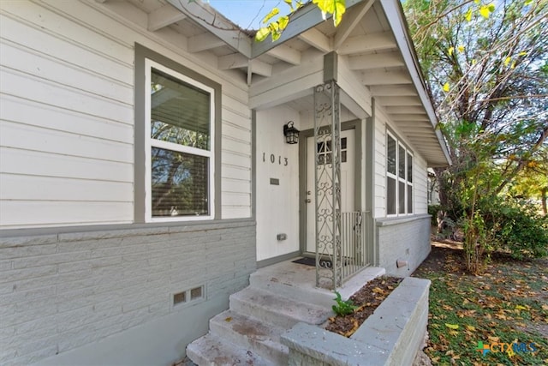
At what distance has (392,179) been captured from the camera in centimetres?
510

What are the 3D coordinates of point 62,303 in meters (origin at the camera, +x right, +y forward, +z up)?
(-1.55, 1.85, -0.88)

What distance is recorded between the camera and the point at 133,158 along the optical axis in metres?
2.27

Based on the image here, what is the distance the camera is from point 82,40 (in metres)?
2.00

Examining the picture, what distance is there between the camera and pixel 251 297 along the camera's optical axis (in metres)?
2.98

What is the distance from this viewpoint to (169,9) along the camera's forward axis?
7.34ft

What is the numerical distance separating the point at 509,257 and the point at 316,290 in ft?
25.8

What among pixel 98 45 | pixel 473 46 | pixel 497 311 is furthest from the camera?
pixel 473 46

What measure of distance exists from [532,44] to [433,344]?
4.71m

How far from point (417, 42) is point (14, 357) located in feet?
21.7

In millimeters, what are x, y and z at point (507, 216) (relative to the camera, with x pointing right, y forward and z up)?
(6434, 7000, -921)

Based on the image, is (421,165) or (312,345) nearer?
(312,345)

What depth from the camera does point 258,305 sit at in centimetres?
280

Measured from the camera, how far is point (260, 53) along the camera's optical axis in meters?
2.63

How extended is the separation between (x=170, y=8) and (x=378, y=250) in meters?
3.89

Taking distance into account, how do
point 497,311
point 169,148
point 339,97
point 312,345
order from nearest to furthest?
point 312,345
point 169,148
point 339,97
point 497,311

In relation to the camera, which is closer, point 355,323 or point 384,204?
point 355,323

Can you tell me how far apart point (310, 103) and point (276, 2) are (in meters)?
1.86

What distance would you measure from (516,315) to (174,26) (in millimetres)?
5779

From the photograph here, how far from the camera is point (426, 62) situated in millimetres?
8273

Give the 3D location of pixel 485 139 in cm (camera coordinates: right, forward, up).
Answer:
(487, 586, 101)

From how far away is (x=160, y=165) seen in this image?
8.21 feet

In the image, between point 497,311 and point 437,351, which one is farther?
point 497,311
